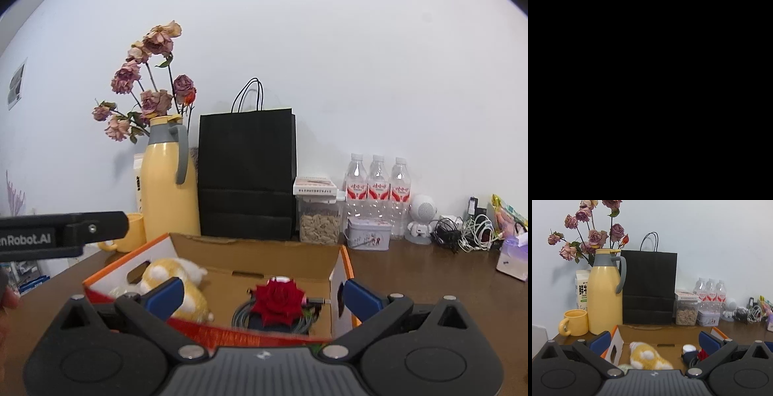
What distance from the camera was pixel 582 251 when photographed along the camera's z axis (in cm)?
55.9

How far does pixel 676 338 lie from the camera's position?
434 millimetres

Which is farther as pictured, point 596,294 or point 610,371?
point 596,294

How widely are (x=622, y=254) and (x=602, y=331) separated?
333 mm

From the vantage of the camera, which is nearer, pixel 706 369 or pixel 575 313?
pixel 706 369

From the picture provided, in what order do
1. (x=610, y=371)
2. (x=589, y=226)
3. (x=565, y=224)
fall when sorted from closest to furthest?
1. (x=610, y=371)
2. (x=565, y=224)
3. (x=589, y=226)

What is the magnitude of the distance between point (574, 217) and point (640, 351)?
574 millimetres

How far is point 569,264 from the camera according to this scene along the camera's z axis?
0.659m

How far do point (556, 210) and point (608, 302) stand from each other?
748mm

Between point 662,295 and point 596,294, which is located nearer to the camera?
point 596,294

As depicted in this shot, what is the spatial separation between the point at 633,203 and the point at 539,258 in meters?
0.672

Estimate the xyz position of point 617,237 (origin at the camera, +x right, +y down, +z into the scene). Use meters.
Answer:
(-0.136, -0.234, 0.484)

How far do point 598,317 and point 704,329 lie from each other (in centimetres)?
36.6

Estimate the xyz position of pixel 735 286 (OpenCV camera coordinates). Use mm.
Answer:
(501, -70, 731)

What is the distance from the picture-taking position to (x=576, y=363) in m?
0.060

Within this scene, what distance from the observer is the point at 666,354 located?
1.283 ft

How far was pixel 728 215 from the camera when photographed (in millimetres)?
640

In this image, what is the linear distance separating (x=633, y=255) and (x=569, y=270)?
39.1cm

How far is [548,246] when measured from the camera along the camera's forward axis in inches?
24.61

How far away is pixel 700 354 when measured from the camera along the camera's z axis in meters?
0.288

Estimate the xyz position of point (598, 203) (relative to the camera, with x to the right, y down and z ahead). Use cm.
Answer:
(-30.4, -53.2, 59.8)

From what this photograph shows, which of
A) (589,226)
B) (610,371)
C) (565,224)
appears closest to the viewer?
(610,371)

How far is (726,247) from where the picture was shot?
0.683m
